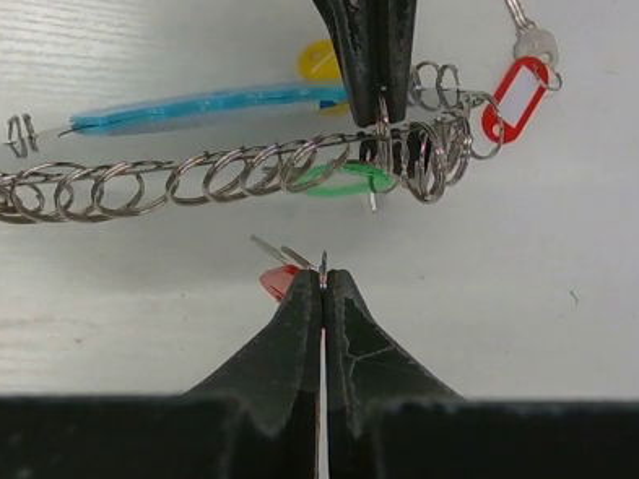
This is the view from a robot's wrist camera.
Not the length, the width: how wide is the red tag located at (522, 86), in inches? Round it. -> 1 inch.
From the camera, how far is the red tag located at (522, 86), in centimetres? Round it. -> 32 centimetres.
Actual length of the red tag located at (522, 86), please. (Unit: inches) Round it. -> 2 inches.
